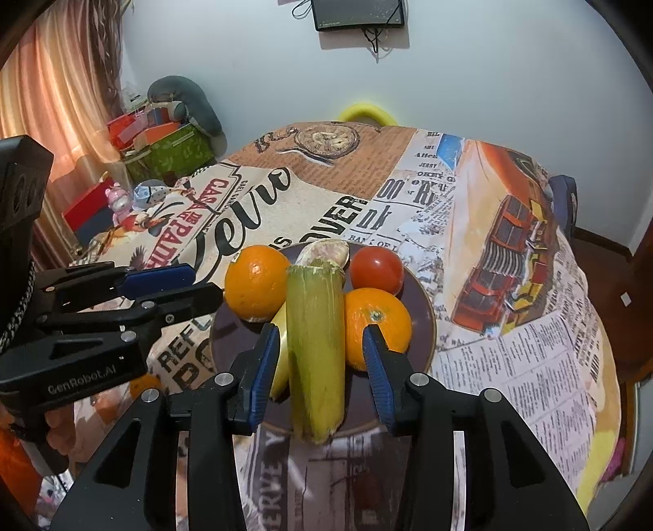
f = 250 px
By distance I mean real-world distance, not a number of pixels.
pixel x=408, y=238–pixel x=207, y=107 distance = 149 centimetres.
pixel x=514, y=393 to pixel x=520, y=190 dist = 33 centimetres.
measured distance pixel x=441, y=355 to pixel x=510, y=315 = 9 centimetres.
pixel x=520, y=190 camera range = 30 centimetres.
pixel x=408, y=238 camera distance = 29 centimetres.
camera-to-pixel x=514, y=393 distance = 14 centimetres.
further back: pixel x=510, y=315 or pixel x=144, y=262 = Pixel x=144, y=262.
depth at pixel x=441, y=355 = 18 centimetres.
